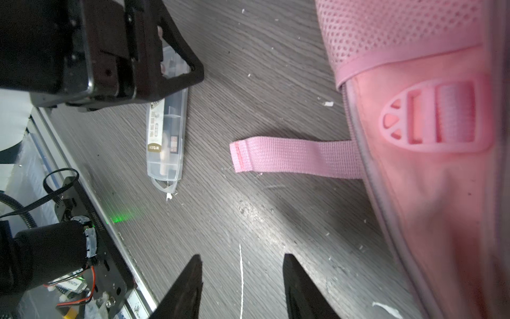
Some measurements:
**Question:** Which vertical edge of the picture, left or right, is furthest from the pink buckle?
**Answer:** left

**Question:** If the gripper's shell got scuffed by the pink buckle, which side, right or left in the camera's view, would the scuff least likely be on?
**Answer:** left

